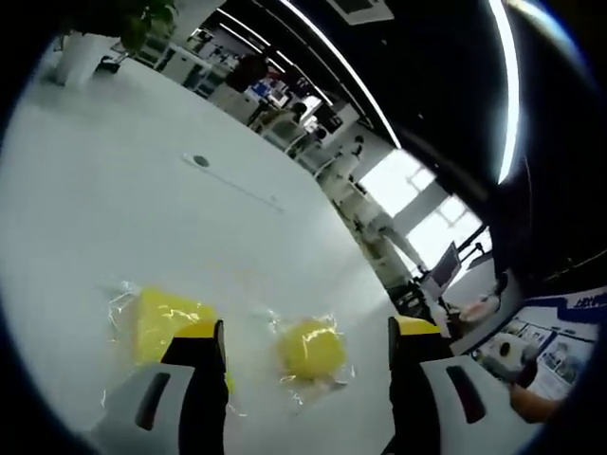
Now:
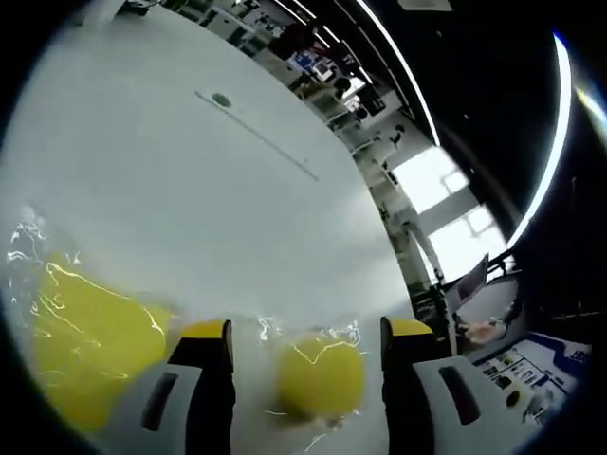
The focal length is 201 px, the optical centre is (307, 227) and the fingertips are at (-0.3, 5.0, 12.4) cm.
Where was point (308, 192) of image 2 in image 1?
[280, 225]
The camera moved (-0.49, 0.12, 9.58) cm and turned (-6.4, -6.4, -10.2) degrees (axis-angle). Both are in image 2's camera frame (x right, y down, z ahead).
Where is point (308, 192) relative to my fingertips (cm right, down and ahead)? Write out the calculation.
Same point in image 1: (280, 225)
Lens distortion: small
Without the rotation = (280, 225) rotated by (6.4, 6.4, 10.2) degrees = (305, 200)
Shift in y = 200 - 192 = 8 px, too small to triangulate
Estimated depth: about 34.7 cm
Right of the camera = (x - centre x) * depth / focal length = (308 - 307) * 34.7 / 201 = 0.2 cm
Down from the camera = (y - centre y) * depth / focal length = (192 - 227) * 34.7 / 201 = -6.0 cm
From the fingertips = (right, down, depth) - fingertips = (0.2, -6.0, 34.7) - (-0.3, 5.0, 12.4) = (0.5, -11.0, 22.3) cm
Between the fingers? no
